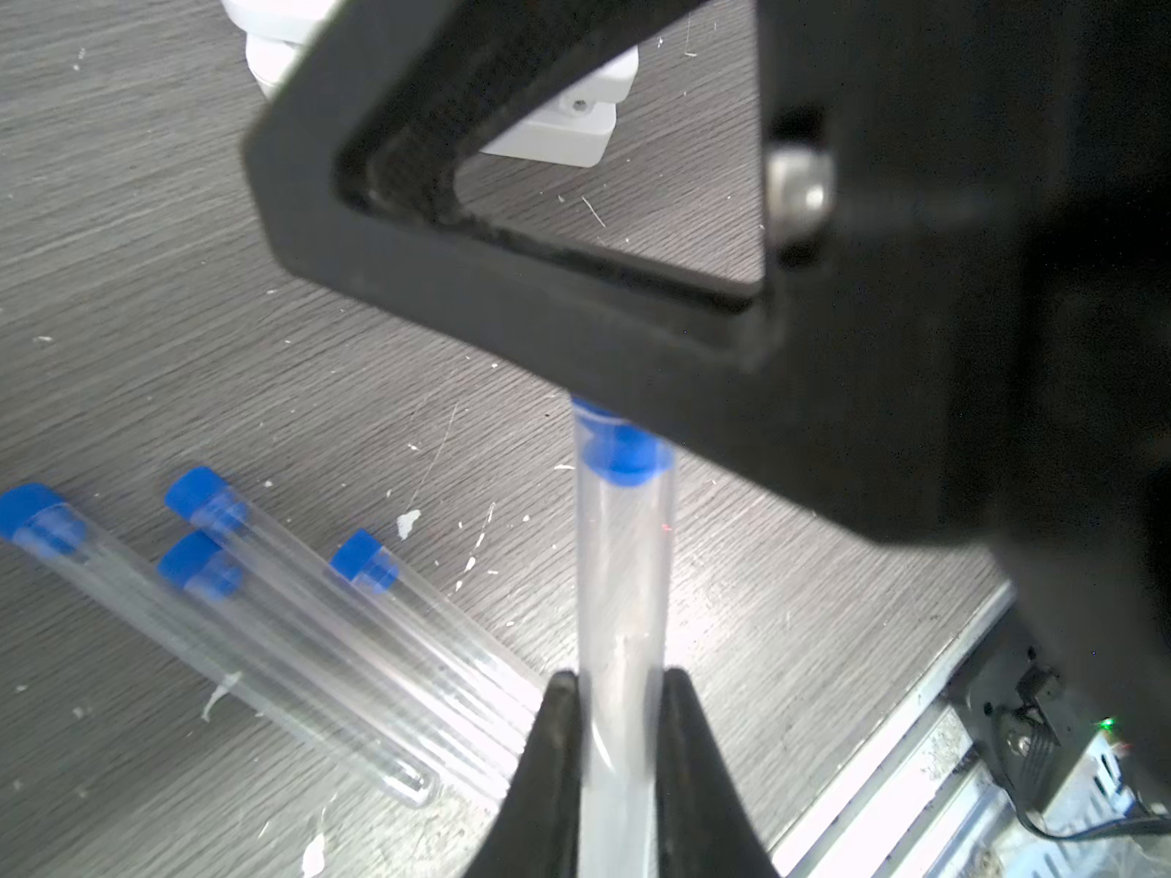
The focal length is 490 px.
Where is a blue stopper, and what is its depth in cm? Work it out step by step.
Position in the image: (360, 559)
Opposite edges: (343, 543), (390, 585)
Apparent size = √((390 − 343)² + (585 − 543)²) = 63 px
Real size ≈ 2.2 cm
Depth = focal length × real size / apparent size = 490 × 2.2 / 63 = 17.1 cm
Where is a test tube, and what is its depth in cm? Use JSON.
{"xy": [28, 516], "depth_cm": 14.9}
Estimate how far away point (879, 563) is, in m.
0.251
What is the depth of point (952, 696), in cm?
24.7
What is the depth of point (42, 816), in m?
0.147
